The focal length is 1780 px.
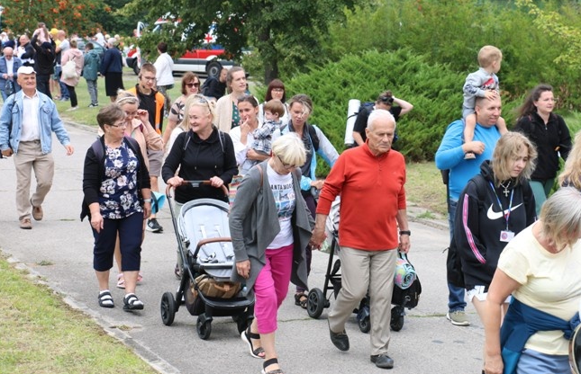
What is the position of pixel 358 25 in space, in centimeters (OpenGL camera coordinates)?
(158, 377, -4148)

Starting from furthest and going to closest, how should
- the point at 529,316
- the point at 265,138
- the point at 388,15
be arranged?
the point at 388,15
the point at 265,138
the point at 529,316

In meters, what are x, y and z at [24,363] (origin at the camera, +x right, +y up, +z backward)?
(-1.79, -1.19, -11.96)

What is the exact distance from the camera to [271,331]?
1214cm

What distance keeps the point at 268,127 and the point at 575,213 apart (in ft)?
29.4

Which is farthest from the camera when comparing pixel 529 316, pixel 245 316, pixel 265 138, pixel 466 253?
pixel 265 138

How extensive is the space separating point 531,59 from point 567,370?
2814cm

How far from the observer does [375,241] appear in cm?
1271

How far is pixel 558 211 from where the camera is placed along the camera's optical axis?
7966 mm

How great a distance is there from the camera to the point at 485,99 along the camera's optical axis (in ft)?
49.0

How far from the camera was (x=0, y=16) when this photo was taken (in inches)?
2876

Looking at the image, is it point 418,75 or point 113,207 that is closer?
point 113,207

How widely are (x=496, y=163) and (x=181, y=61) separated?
6079 cm

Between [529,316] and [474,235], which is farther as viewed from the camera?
[474,235]

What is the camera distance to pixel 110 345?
1291 centimetres

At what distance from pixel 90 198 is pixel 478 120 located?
10.9 feet

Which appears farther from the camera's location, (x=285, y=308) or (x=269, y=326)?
(x=285, y=308)

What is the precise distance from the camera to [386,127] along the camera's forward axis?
41.0ft

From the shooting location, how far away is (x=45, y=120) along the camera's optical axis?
21.4m

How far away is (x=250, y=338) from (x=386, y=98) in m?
5.71

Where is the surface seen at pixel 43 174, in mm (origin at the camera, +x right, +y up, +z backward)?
(-3001, 148, -21625)

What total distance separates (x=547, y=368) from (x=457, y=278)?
148 inches

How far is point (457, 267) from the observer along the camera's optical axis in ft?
39.9
